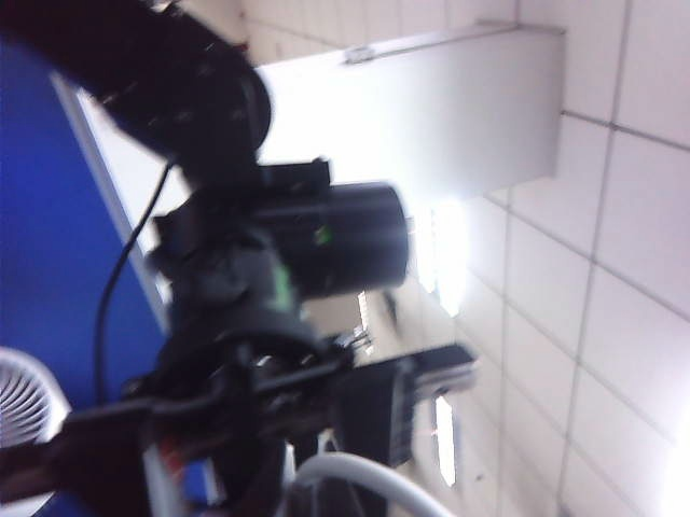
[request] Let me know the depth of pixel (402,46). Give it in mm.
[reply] 1728
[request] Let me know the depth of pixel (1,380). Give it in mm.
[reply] 565
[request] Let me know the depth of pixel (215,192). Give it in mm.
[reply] 253
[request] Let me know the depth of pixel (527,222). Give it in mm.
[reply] 2246
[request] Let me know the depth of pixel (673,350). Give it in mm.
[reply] 1696
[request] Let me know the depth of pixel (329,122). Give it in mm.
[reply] 1717
